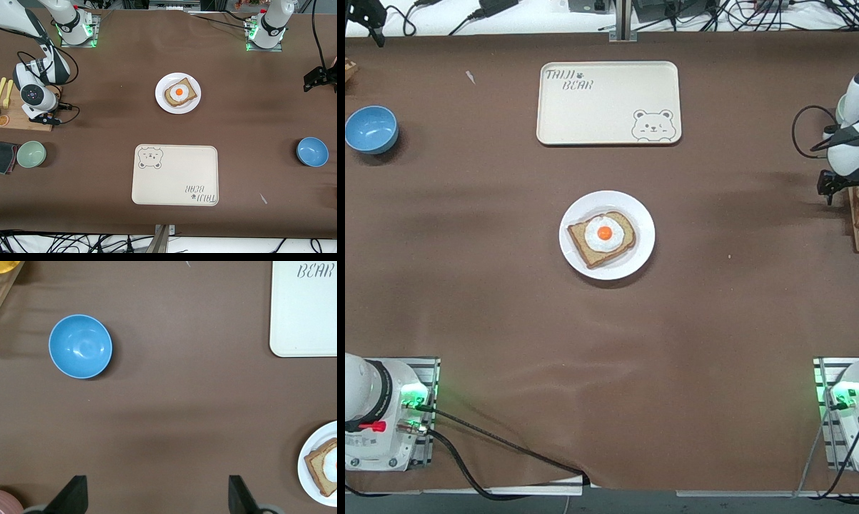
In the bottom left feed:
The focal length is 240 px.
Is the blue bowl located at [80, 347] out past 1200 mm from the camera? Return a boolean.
False
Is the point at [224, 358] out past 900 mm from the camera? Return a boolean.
False
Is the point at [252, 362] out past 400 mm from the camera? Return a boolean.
True
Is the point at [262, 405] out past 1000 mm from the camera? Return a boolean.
False
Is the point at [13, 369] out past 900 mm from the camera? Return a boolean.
False
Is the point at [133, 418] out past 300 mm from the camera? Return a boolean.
True
